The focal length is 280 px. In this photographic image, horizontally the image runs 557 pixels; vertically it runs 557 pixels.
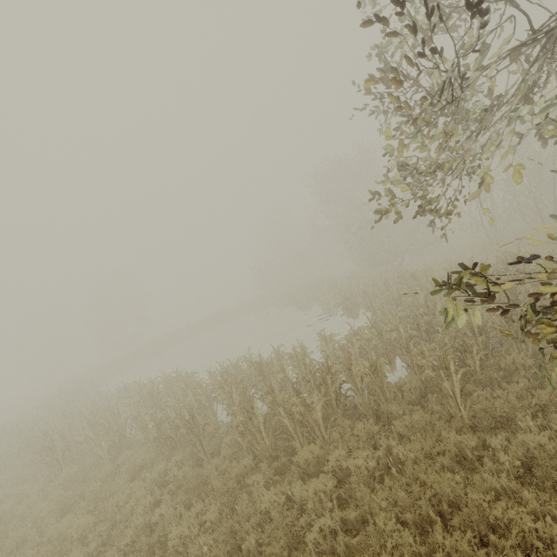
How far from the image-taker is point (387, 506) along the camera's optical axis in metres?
4.69

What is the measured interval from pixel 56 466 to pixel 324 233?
3096 centimetres

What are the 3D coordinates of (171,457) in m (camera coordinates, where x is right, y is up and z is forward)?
(-3.25, -5.46, 8.50)

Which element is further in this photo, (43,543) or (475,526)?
(43,543)

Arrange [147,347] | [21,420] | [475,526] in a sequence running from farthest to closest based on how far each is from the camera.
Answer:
[147,347], [21,420], [475,526]

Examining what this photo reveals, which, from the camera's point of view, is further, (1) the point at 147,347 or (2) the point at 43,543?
(1) the point at 147,347

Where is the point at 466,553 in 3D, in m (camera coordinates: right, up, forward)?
(2.42, -3.55, 3.59)

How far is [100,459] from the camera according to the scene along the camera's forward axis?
32.8 ft

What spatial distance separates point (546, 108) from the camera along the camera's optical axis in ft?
12.7

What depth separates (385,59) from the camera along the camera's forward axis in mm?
5691

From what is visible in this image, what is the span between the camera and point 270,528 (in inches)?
191

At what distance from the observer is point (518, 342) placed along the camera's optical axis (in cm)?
682

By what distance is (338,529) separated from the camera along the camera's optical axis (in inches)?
176

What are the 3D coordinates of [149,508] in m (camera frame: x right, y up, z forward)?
(-3.19, -5.69, 6.88)

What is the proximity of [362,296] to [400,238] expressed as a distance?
1277 centimetres

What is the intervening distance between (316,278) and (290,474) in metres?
24.4

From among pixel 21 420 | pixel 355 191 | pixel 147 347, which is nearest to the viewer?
pixel 21 420

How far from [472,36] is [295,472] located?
8.61 m

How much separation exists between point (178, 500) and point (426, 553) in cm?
538

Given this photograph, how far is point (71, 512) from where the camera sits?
8.16 metres

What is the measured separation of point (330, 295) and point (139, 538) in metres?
16.7

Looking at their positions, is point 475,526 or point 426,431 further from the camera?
point 426,431
